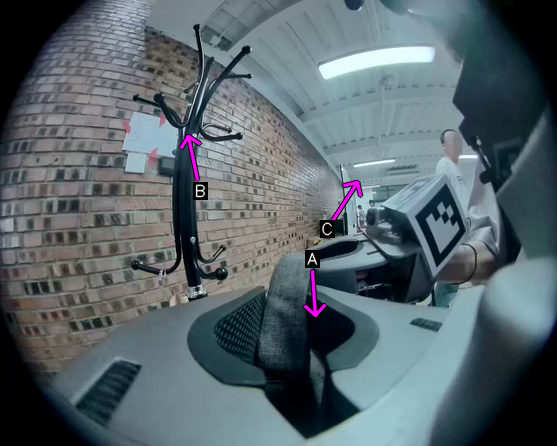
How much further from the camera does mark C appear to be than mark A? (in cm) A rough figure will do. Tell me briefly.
The gap is 323 cm.
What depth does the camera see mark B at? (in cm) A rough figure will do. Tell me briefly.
It's 24 cm away.
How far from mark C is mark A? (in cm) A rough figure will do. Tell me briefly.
My estimate is 407 cm.
